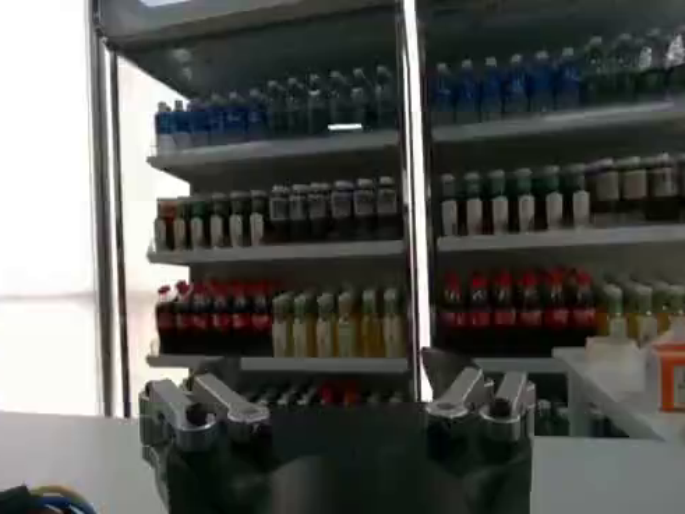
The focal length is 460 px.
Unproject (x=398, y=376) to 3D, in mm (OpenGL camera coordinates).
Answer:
(187, -404, -1568)

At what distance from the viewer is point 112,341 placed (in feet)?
7.52

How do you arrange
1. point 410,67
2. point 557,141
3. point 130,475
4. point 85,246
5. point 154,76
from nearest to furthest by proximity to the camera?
point 130,475 → point 410,67 → point 557,141 → point 154,76 → point 85,246

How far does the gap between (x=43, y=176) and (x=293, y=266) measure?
1.59 m

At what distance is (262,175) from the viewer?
1.74 meters

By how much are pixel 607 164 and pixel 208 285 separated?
4.350 ft

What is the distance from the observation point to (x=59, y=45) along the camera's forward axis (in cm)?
236.6

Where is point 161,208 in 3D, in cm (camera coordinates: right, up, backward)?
(-64.7, 17.1, -162.0)

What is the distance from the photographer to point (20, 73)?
2.41m

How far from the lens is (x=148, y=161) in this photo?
1648 millimetres

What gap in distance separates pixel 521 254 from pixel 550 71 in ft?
1.94

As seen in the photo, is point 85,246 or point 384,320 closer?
point 384,320

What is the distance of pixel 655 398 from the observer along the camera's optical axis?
754 millimetres

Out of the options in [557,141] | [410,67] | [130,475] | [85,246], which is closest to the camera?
[130,475]

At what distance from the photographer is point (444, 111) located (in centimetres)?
143.5

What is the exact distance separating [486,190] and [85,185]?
6.591 ft

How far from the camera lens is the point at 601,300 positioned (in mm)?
1325

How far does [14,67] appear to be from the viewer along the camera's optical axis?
2.42 meters

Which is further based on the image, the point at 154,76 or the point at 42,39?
the point at 42,39

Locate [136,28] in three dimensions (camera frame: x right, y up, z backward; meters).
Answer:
(-0.664, 0.731, -1.457)

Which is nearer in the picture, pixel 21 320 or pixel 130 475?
pixel 130 475

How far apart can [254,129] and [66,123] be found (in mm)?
1410

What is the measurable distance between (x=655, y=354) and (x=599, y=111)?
0.83 meters
